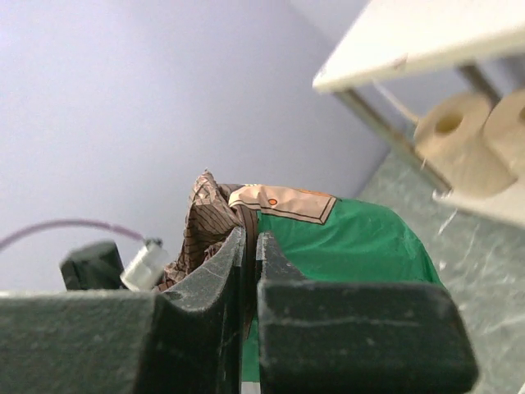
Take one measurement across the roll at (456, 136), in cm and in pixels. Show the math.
Actual size ≈ 14.8 cm
Edges: (444, 101), (477, 197)
Size in the image = sqrt((477 - 444)^2 + (197 - 101)^2) = 102 px
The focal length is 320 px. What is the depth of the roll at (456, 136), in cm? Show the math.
Distance = focal length * actual size / size in the image = 320 * 14.8 / 102 = 46.4 cm
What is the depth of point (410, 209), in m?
0.657
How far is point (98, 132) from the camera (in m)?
0.651
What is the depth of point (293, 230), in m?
0.153
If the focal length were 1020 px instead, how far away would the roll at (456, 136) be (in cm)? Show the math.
Distance = focal length * actual size / size in the image = 1020 * 14.8 / 102 = 148.0 cm
